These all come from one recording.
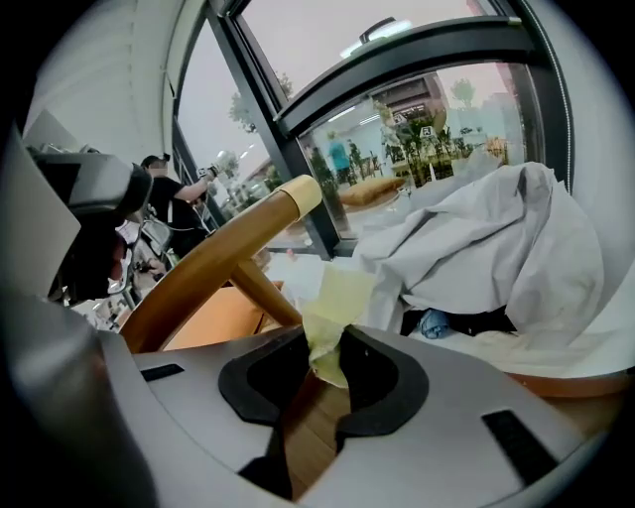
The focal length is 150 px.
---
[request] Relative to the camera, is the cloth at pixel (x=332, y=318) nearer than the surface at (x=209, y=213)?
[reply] Yes
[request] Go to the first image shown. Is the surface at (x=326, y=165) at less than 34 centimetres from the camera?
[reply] No
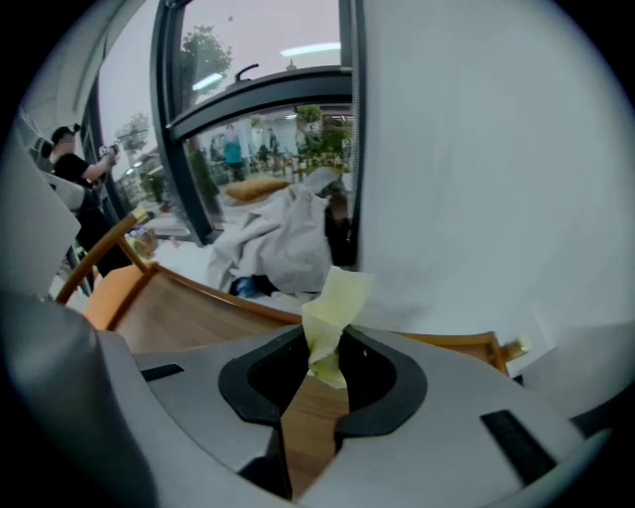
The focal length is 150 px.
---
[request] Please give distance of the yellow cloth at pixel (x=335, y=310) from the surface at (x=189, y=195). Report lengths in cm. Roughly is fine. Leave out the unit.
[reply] 99
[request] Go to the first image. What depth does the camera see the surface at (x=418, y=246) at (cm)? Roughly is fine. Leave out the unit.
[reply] 32
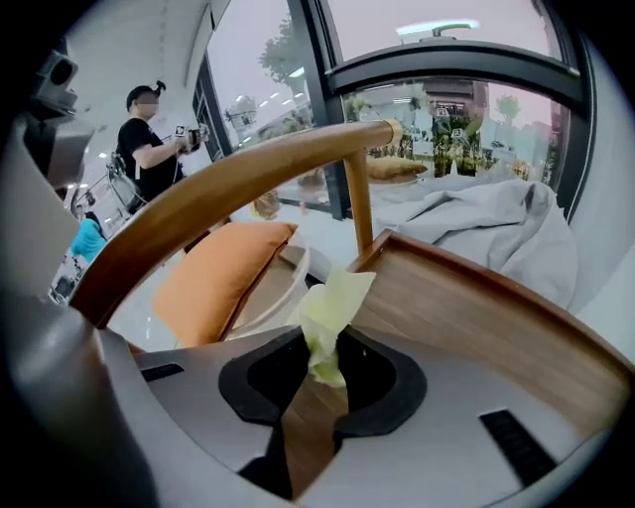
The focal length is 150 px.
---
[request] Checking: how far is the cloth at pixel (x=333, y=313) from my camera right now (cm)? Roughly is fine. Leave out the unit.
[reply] 10
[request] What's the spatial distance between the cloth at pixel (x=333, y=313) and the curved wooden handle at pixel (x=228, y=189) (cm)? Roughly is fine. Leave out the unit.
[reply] 10
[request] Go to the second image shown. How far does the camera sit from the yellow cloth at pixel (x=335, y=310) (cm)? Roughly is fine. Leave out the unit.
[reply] 10
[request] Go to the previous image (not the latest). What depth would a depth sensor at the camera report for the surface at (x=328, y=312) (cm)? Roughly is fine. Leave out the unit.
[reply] 10
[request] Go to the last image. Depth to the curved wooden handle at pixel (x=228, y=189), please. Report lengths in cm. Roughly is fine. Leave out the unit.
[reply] 6
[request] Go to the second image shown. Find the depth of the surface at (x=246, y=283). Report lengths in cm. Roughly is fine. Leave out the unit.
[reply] 50
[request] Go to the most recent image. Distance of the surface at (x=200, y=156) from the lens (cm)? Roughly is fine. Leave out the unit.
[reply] 178
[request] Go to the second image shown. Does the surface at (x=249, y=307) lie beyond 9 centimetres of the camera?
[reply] Yes
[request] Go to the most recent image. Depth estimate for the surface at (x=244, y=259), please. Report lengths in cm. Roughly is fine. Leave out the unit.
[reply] 42
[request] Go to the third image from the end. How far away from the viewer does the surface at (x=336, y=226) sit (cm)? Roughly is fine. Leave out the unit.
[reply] 79
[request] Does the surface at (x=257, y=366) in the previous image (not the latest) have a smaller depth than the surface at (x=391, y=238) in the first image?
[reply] Yes
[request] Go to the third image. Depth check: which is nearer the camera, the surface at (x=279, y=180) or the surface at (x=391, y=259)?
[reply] surface at (x=279, y=180)
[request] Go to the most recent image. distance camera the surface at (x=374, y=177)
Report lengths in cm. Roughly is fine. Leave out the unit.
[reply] 109
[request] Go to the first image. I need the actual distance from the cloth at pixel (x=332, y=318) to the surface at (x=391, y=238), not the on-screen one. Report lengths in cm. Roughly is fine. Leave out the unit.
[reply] 47
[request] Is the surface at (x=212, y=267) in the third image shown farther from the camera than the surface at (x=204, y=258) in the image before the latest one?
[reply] No
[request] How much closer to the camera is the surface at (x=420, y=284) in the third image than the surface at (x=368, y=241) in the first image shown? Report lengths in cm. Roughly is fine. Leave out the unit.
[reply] 45
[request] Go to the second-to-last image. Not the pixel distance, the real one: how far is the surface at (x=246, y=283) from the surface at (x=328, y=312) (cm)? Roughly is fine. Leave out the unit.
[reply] 49
